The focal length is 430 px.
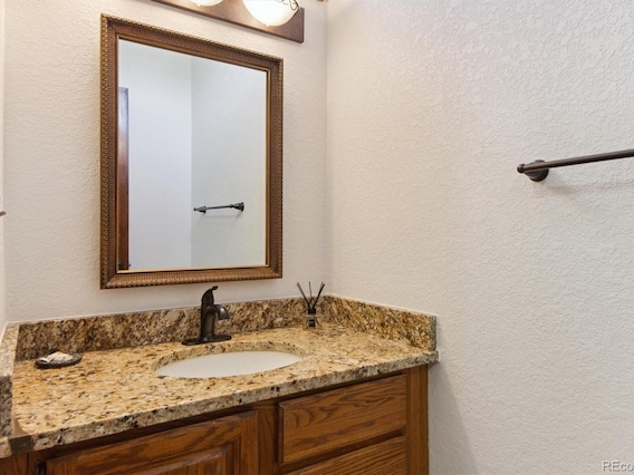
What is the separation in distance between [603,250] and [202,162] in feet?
3.93

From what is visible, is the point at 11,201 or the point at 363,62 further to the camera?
the point at 363,62

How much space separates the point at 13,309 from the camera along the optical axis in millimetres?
1188

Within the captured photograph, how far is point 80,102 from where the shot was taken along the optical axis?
4.19 feet

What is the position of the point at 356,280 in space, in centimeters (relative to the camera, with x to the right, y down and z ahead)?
(15, 16, 162)

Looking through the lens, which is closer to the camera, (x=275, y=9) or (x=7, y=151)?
(x=7, y=151)

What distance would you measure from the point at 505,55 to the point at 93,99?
46.5 inches

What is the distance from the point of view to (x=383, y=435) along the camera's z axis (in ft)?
4.05

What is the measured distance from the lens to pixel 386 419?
123 cm

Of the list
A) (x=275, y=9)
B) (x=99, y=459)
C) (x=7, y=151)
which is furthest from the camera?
(x=275, y=9)

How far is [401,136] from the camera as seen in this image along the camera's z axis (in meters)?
1.42

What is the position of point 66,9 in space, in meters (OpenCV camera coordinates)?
(-0.73, -0.67, 1.26)

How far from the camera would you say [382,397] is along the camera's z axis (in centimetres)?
122

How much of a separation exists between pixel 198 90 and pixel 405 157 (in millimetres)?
744

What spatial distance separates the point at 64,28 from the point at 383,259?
1.21 m

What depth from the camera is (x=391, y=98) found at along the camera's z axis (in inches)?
57.2

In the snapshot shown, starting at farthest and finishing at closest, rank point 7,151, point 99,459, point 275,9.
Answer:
point 275,9, point 7,151, point 99,459

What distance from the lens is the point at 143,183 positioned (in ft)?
4.53

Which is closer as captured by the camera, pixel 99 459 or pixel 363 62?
pixel 99 459

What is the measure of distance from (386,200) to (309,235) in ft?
1.28

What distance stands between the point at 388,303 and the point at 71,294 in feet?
3.26

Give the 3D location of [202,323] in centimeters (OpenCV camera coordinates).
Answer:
(-37, 28, 141)

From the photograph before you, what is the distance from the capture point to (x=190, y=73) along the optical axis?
57.5 inches
